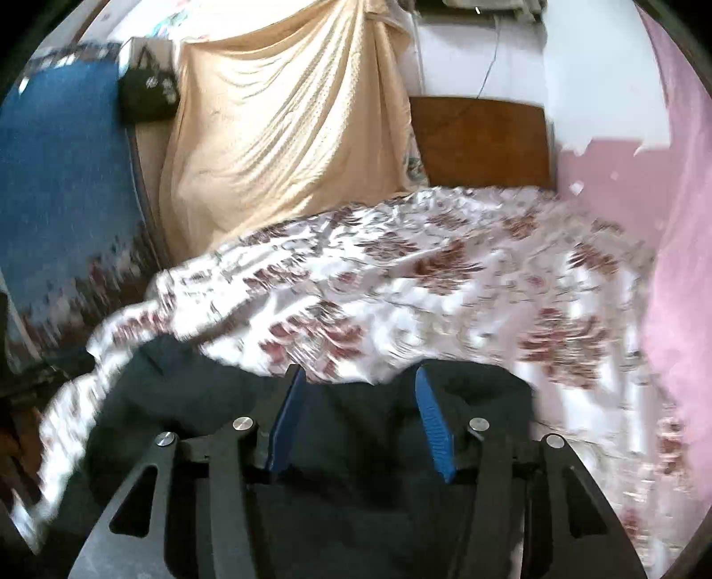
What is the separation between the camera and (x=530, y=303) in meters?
0.413

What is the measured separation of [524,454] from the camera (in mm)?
60

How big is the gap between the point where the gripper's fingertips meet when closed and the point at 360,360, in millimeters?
234

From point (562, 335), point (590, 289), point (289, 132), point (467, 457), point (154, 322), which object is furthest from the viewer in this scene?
point (289, 132)

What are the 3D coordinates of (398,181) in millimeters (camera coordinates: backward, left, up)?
(-1214, -196, 570)

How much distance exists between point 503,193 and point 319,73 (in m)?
0.990

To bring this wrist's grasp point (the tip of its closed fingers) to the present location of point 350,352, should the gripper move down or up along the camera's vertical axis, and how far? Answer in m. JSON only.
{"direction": "down", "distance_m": 0.033}

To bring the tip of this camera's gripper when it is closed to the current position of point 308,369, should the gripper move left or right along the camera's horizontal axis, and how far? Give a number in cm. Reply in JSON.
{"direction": "left", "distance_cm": 6.7}

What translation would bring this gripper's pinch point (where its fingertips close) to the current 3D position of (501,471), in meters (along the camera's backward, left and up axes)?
(0.076, -0.036, -0.007)

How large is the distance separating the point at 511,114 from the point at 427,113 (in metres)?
0.440

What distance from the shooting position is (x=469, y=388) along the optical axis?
22.5 cm

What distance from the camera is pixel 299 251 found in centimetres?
67.4

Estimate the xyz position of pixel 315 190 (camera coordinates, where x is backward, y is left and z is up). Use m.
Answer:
(-0.933, 0.151, 0.399)

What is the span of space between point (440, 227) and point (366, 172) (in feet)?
1.617

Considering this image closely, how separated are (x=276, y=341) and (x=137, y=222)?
43.13 inches

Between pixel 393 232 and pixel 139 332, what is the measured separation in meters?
0.705

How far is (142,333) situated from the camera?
389 millimetres

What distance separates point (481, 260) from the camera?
540 mm

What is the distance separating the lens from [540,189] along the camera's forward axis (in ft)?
3.487

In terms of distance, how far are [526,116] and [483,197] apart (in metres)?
0.604

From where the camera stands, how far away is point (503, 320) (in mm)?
387

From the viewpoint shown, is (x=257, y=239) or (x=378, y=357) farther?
(x=257, y=239)

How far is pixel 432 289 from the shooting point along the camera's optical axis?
1.588 ft

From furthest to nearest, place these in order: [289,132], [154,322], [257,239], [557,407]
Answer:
[289,132]
[257,239]
[154,322]
[557,407]

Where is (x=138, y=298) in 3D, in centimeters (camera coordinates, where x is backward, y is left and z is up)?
(-89.4, 93.5, 1.0)

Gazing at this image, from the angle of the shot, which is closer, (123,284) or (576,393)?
(576,393)

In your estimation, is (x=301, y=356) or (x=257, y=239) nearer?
(x=301, y=356)
